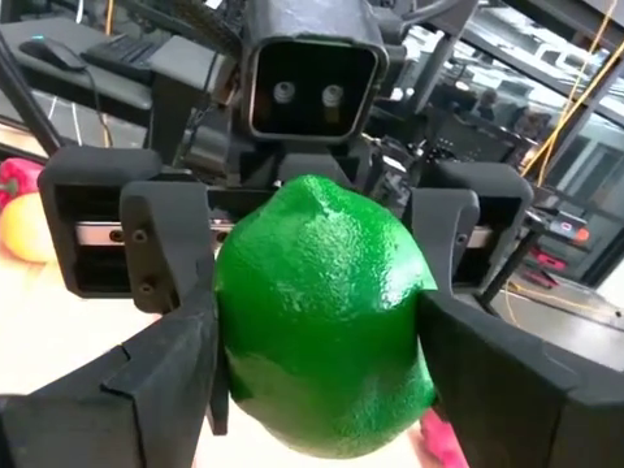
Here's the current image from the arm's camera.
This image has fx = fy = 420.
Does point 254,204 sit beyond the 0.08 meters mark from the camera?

yes

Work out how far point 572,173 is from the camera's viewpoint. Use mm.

4171 millimeters

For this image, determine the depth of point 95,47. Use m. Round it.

0.94 meters

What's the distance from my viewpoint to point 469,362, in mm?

83 millimeters

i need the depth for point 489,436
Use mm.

77 millimeters

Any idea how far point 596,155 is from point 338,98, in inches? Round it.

188 inches

